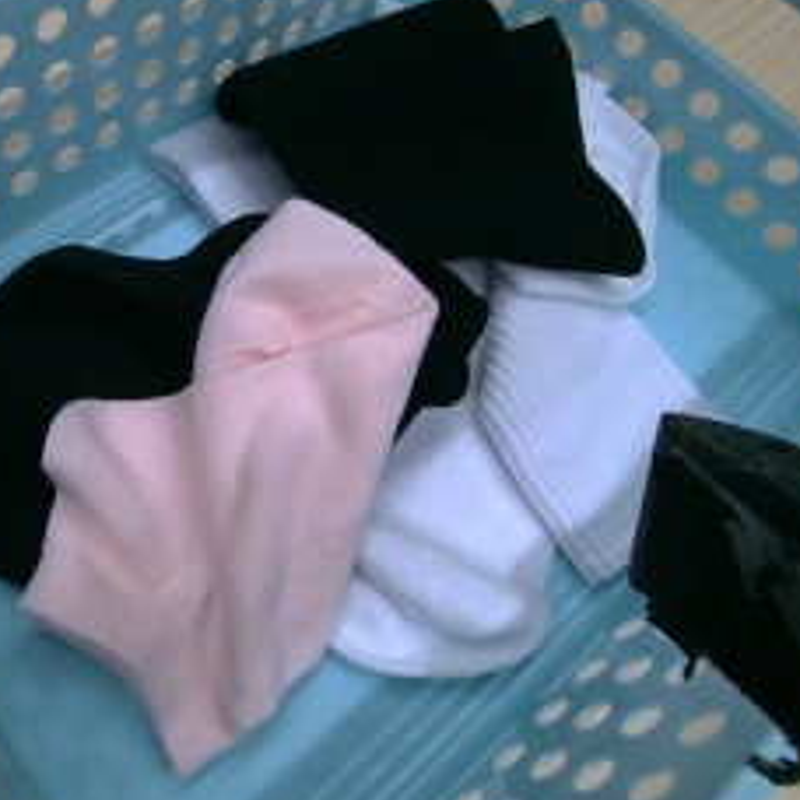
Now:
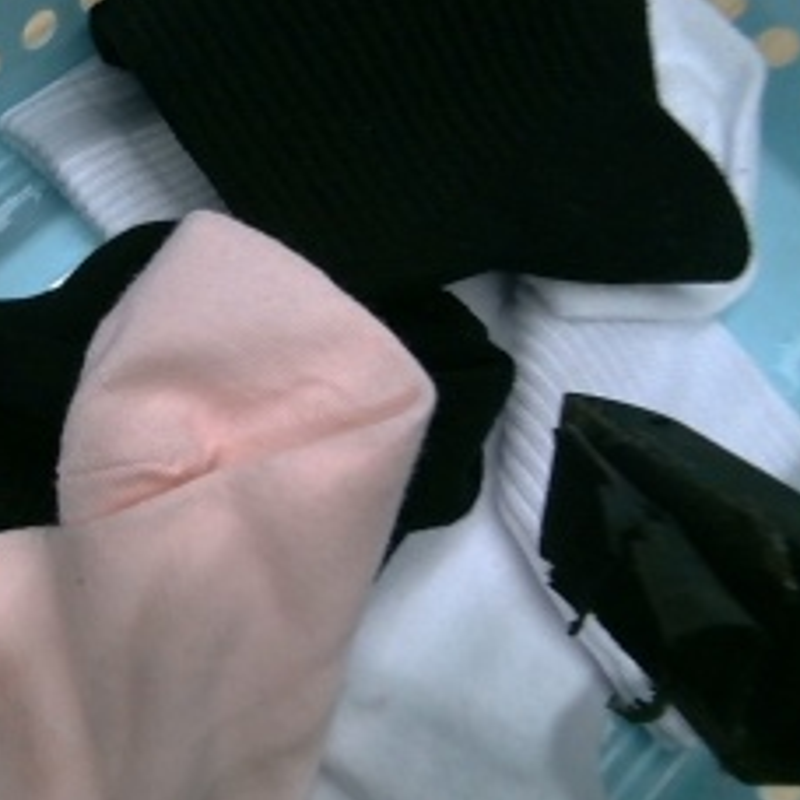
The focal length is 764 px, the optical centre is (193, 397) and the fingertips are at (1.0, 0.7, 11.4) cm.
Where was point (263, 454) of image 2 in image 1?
[330, 339]
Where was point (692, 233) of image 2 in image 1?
[606, 240]
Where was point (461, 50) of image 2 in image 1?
[459, 118]
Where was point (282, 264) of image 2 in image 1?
[345, 231]
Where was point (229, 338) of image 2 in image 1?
[312, 269]
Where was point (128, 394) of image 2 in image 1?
[246, 300]
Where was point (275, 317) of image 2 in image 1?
[341, 259]
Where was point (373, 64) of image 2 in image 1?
[404, 122]
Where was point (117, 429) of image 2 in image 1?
[239, 320]
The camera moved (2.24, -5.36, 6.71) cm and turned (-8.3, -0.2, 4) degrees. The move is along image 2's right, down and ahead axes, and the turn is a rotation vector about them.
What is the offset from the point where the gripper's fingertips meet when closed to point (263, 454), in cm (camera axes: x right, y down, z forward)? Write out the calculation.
Same point in image 1: (330, 339)
Lens distortion: small
Without the rotation = (330, 339) rotated by (8.3, 0.2, -4) degrees = (328, 216)
Parallax in y = 216 - 454 = -238 px
Pixels from centre = 216 - 397 = -181 px
Depth = (focal length · move down - pixels from centre · move ahead) / parallax = (764 · (-5.36) - (-181) · 6.71) / (-238) = (-4095.04 - (-1214.51)) / (-238) = -2880.53 / (-238) = 12.1 cm
Right of the camera = (x - centre x) · depth / focal length = (263 - 193) · 12.1 / 764 = 1.1 cm
Down from the camera = (y - centre y) · depth / focal length = (454 - 397) · 12.1 / 764 = 0.9 cm
From the fingertips = (right, down, depth) - fingertips = (1.1, 0.9, 12.1) - (1.0, 0.7, 11.4) = (0.1, 0.2, 0.7) cm
Between the fingers? maybe
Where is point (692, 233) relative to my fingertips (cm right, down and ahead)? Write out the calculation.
Same point in image 1: (606, 240)
Lens distortion: small
Without the rotation = (606, 240) rotated by (8.3, 0.2, -4) degrees = (612, 89)
Parallax in y = 89 - 233 = -144 px
Pixels from centre = 89 - 397 = -308 px
Depth = (focal length · move down - pixels from centre · move ahead) / parallax = (764 · (-5.36) - (-308) · 6.71) / (-144) = (-4095.04 - (-2066.68)) / (-144) = -2028.36 / (-144) = 14.1 cm
Right of the camera = (x - centre x) · depth / focal length = (692 - 193) · 14.1 / 764 = 9.2 cm
Down from the camera = (y - centre y) · depth / focal length = (233 - 397) · 14.1 / 764 = -3.0 cm
From the fingertips = (right, down, depth) - fingertips = (9.2, -3.0, 14.1) - (1.0, 0.7, 11.4) = (8.2, -3.7, 2.7) cm
Between the fingers? no
